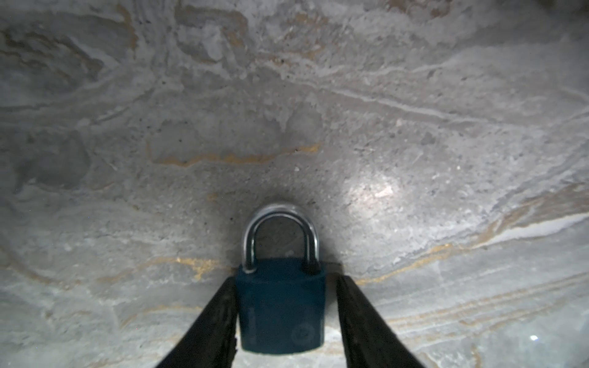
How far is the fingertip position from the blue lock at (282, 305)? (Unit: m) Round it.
0.01 meters
